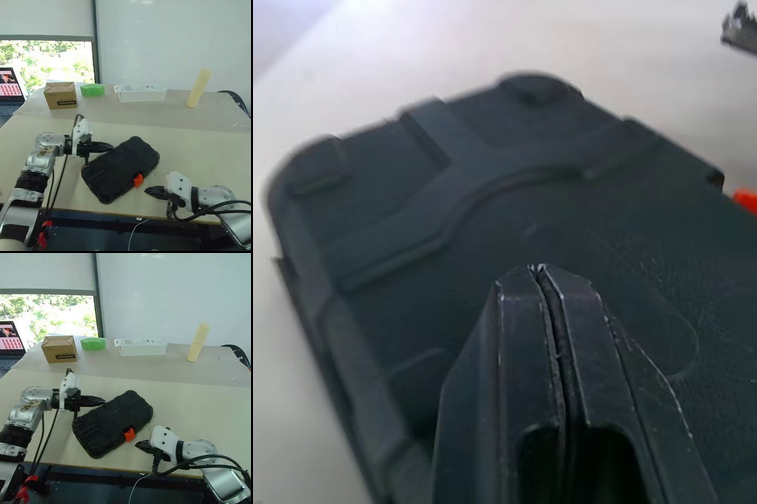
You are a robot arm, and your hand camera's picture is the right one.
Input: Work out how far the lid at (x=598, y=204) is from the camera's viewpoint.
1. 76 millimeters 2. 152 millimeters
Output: 2.
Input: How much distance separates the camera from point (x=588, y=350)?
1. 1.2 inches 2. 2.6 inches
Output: 2.
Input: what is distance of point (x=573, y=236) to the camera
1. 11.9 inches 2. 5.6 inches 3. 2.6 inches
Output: 2.
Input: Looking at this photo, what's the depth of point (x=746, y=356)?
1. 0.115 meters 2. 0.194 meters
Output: 1.
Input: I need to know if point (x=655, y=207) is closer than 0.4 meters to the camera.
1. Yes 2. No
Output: 1.
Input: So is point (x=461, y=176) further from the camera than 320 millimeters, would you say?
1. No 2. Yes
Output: 1.
